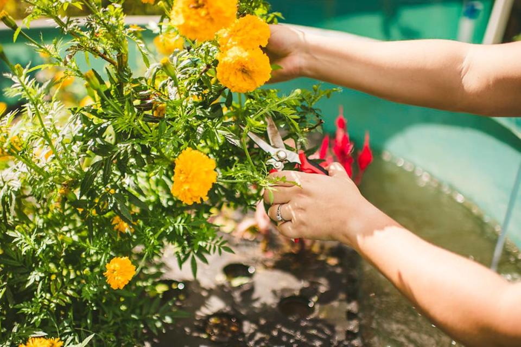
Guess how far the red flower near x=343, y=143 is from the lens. ~80.3 centimeters
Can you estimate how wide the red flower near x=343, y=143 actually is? ~2.9 centimeters
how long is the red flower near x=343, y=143 ~10.2 centimeters
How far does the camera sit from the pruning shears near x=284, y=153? ~56.1 centimeters
